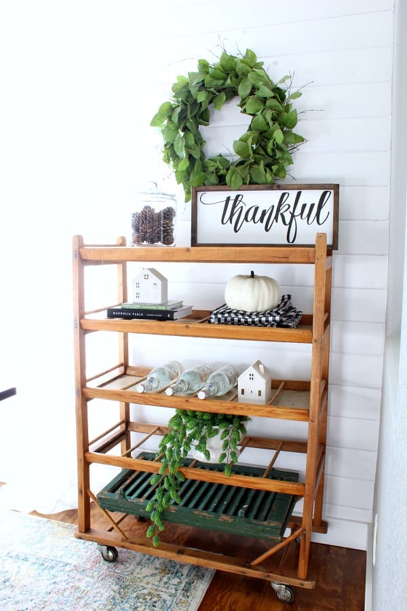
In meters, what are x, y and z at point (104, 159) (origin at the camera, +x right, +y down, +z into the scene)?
(-0.45, -0.66, 2.32)

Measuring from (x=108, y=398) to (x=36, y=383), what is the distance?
1.98ft

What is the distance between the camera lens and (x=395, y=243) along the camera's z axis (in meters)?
1.80

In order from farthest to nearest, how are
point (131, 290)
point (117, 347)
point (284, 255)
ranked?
point (117, 347)
point (131, 290)
point (284, 255)

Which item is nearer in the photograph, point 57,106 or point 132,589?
point 132,589

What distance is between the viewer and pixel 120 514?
7.66ft

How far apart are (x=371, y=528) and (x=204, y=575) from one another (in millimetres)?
689

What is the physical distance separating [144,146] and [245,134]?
1.71ft

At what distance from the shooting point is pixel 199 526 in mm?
1869

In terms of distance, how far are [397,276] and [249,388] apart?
656 millimetres

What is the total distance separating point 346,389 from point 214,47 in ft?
4.92

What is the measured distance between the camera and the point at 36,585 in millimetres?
1874

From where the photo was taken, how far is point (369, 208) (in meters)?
1.97

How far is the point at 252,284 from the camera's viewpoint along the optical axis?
184 centimetres

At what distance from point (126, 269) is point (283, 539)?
4.25 ft

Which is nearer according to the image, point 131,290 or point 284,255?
point 284,255

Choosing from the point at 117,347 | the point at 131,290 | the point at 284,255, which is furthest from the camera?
the point at 117,347

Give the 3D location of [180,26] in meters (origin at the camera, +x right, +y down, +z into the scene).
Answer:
(-0.10, -1.17, 2.14)

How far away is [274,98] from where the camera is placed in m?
1.96

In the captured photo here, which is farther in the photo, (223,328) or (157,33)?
(157,33)

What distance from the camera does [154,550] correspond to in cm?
191

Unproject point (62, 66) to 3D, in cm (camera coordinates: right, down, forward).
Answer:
(-63, -107, 230)

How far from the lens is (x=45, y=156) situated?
7.74 ft
